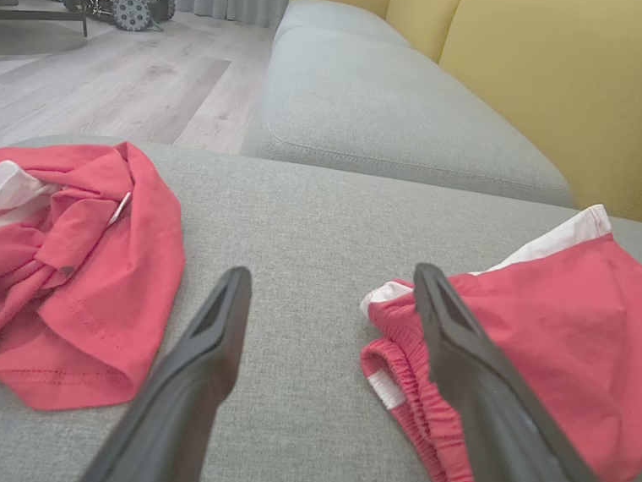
the spot at x=568, y=254/the spot at x=551, y=297 closer to camera:
spot at x=551, y=297
distance to the spot at x=222, y=145 minus distance to the spot at x=358, y=249 (mm):
1028
the spot at x=194, y=161 observed depth (mm):
422
camera-to-spot at x=34, y=124 distance (mm):
1224
the spot at x=29, y=411 depth from viewpoint (mm):
186
